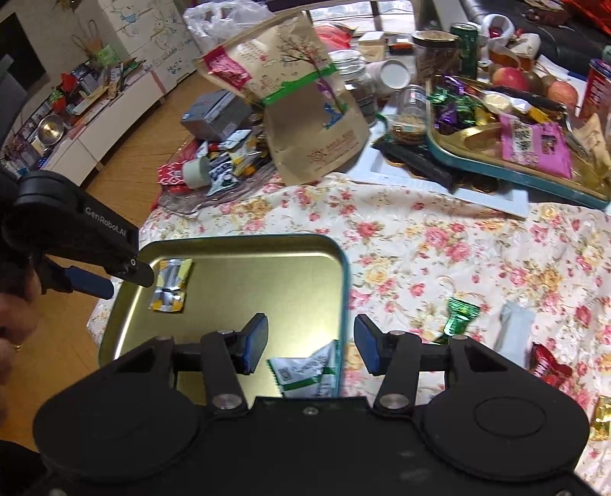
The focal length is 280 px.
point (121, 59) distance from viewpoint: 1387 mm
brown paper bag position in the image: (305, 102)
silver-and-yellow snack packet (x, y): (170, 284)
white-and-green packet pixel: (305, 374)
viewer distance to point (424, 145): 348 mm
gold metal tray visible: True
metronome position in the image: Can't see any metronome
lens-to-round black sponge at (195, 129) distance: Not in this picture
